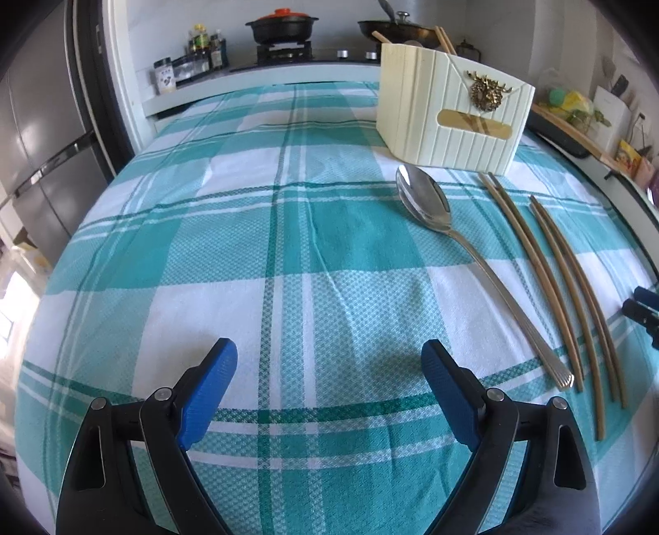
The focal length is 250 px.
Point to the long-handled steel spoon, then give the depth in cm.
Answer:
(427, 200), 17.6 cm

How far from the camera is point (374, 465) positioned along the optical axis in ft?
0.278

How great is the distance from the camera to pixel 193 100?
49.2 cm

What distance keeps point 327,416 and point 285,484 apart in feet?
0.124

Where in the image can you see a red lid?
[282, 13]

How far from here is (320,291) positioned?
0.142 meters

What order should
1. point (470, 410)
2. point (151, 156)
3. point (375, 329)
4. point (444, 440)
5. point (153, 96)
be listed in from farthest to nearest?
1. point (153, 96)
2. point (151, 156)
3. point (375, 329)
4. point (444, 440)
5. point (470, 410)

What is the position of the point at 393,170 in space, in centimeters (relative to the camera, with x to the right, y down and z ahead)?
(6.3, -9.8, 22.6)

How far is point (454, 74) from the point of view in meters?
0.154

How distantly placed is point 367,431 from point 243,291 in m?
0.100

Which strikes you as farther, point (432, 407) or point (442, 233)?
point (442, 233)

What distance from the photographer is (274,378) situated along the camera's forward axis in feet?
0.363

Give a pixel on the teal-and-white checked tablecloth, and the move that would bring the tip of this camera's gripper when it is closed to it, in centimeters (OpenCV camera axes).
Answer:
(255, 246), offset (-4.8, -5.2, 3.3)

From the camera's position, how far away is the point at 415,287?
0.469ft

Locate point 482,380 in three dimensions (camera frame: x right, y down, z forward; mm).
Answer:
(80, 56, 106)

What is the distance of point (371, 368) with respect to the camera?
0.114 m

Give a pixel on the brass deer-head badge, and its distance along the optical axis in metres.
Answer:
[487, 94], 0.160 metres

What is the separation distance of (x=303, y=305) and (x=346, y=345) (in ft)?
0.106

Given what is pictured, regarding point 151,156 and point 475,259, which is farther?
point 151,156

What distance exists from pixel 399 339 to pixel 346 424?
0.050m

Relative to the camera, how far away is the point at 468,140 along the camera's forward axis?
0.208 m
